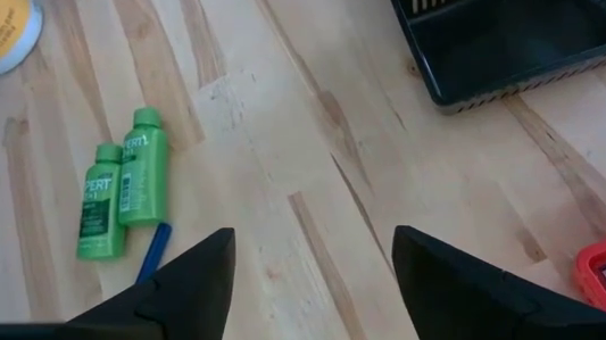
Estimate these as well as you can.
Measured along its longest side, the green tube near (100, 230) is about 9.8 cm.
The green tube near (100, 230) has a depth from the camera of 29.2 cm.
